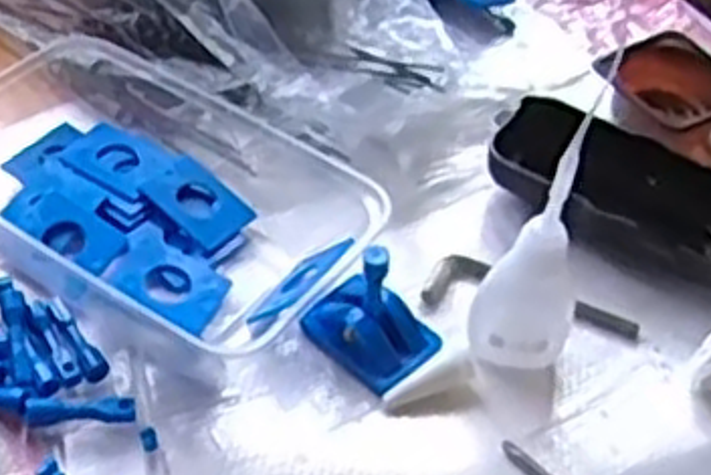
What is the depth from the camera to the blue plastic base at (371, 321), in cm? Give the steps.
Edge pixels: (338, 285), (420, 367)
Real size across the view ≈ 4.2 cm
Size in the image = √((420 − 338)² + (367 − 285)²) = 116 px
Focal length ≈ 1210 px
Depth = focal length × real size / size in the image = 1210 × 4.2 / 116 = 43.8 cm
